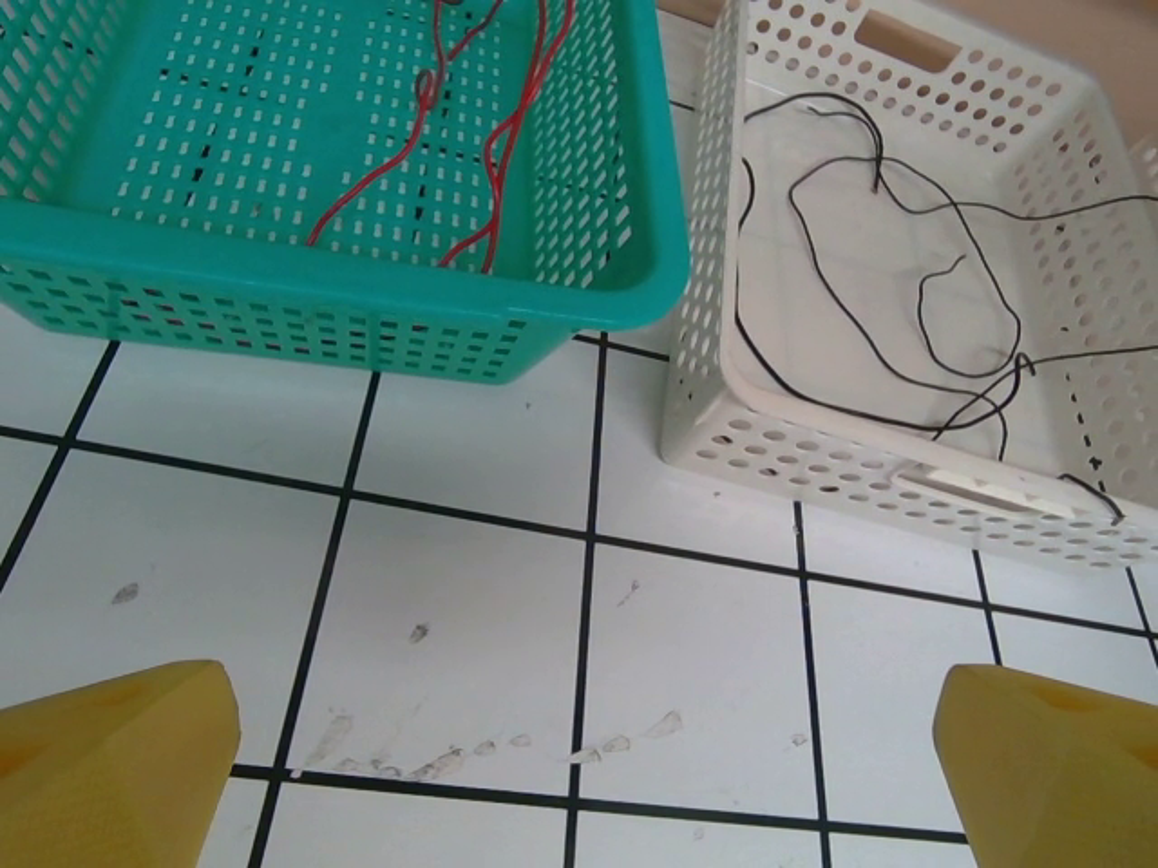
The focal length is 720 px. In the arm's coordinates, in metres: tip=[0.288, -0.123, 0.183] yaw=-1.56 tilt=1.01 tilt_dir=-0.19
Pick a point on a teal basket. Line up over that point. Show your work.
Teal basket: at (183, 134)
Spot straight below the gripper: (421, 786)
Error right in the picture ≈ -0.141 m
Error up in the picture ≈ 0.268 m
Picture right, in the arm's axes = (cos(yaw), sin(yaw)) = (cos(-1.56), sin(-1.56)) = (0.011, -1.000)
Picture up, in the arm's axes = (-sin(yaw), cos(yaw)) = (1.000, 0.011)
Move = error right × picture right + error up × picture up = -0.141 × (0.011, -1.000) + 0.268 × (1.000, 0.011) = (0.266, 0.144) m
Target = tip + move = (0.288, -0.123) + (0.266, 0.144) = (0.554, 0.021) m
Distance to move = √(0.266² + 0.144²) = 0.302 m
Lined up before moving (within 0.02 m)? 0.302 ≥ 0.02, so no
